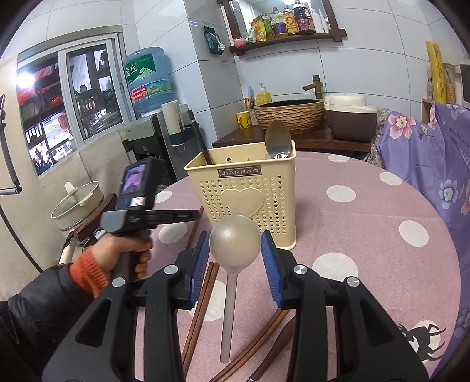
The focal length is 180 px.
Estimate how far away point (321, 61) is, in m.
0.79
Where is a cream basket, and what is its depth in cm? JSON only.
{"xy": [245, 183], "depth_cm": 21.8}
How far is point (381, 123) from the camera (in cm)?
56.4
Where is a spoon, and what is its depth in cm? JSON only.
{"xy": [278, 141], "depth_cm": 23.5}
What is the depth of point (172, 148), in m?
0.92
